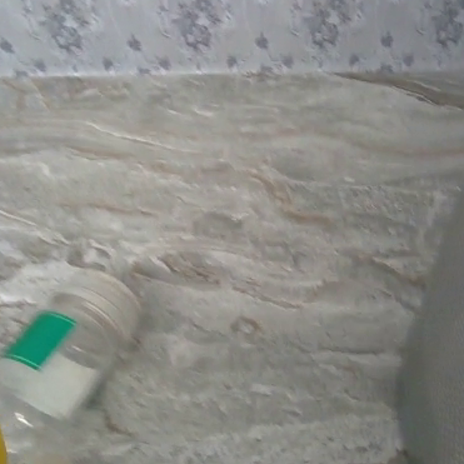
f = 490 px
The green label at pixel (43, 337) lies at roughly 20.2 cm from the camera.
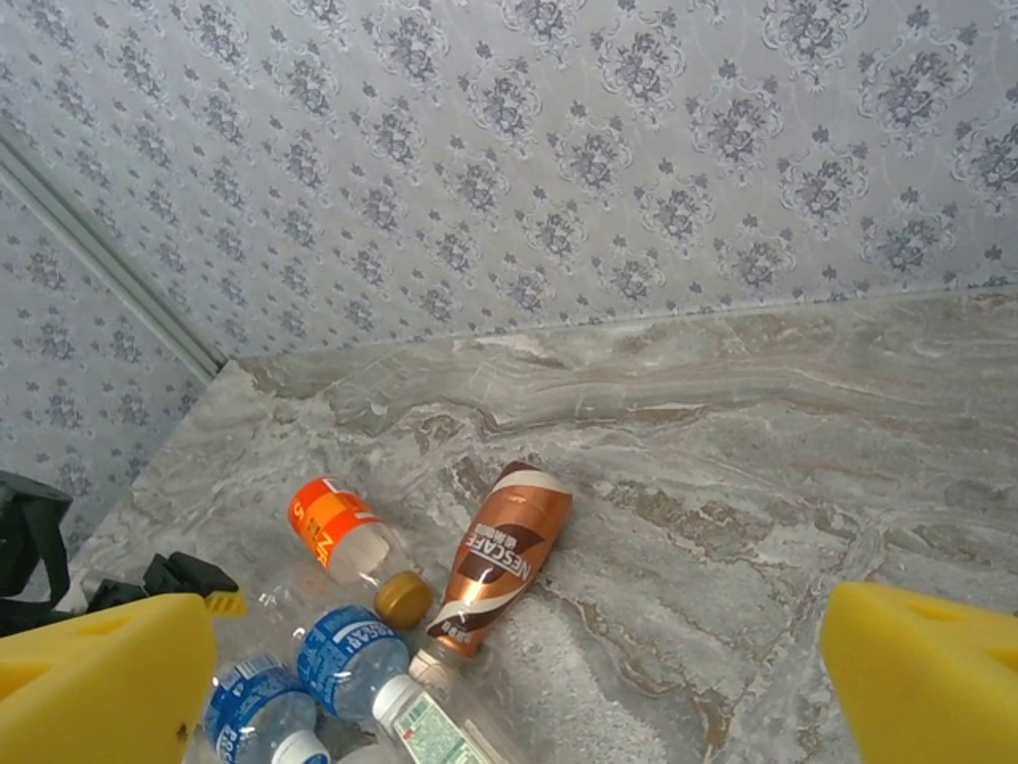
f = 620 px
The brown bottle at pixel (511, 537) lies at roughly 42.9 cm from the camera.
